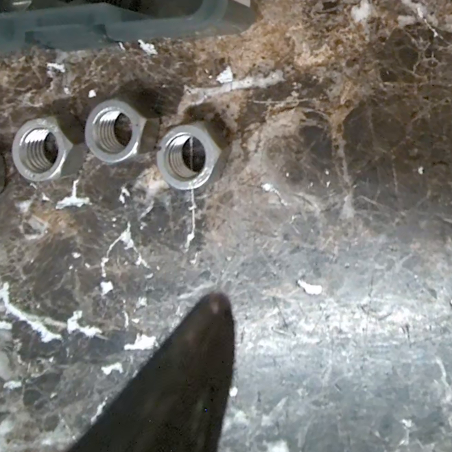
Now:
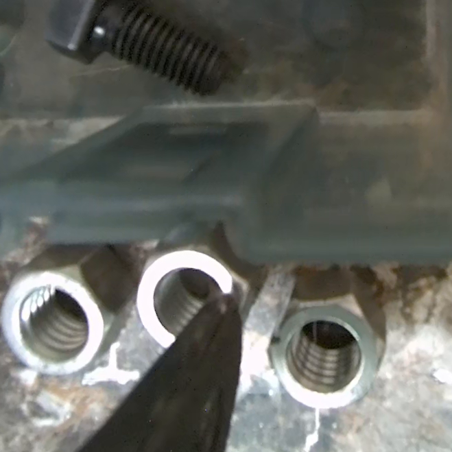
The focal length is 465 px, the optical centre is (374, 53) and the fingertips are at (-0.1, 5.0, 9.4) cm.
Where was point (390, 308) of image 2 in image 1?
[234, 144]
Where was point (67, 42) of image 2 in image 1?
out of view
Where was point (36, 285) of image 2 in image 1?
[32, 127]
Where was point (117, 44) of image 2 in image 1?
out of view
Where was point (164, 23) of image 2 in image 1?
out of view
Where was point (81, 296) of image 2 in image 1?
[55, 133]
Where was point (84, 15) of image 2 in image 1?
out of view
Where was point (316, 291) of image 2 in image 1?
[185, 125]
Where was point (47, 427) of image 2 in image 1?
[33, 240]
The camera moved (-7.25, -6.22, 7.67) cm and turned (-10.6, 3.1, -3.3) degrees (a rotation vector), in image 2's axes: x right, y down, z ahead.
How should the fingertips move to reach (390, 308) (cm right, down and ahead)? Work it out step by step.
Same point in image 1: (234, 144)
Lens distortion: small
With the camera's turn undone = (234, 144) rotated by (10.6, -3.1, 3.3) degrees = (206, 49)
Parallax in y = 49 - 308 = -259 px
Pixels from centre = 49 - 53 = -4 px
Depth = (focal length × move down - pixels from centre × move ahead) / parallax = (465 × (-6.22) - (-4) × 7.67) / (-259) = (-2892.3 - (-30.68)) / (-259) = -2861.62 / (-259) = 11.0 cm
Right of the camera ≈ 0.4 cm
Down from the camera ≈ 5.7 cm
From the fingertips = (right, down, depth) - fingertips = (0.4, 5.7, 11.0) - (-0.1, 5.0, 9.4) = (0.5, 0.7, 1.6) cm
Between the fingers? maybe
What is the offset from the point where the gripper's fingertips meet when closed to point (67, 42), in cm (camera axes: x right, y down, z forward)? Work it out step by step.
Same point in image 1: out of view, so can't triangulate
Estimated depth ≈ 8.7 cm
Right of the camera = (x - centre x) × depth / focal length = (67 - 374) × 8.7 / 465 = -5.7 cm
Down from the camera = (y - centre y) × depth / focal length = (42 - 53) × 8.7 / 465 = -0.2 cm
From the fingertips = (right, down, depth) - fingertips = (-5.7, -0.2, 8.7) - (-0.1, 5.0, 9.4) = (-5.6, -5.2, -0.7) cm
Between the fingers? no
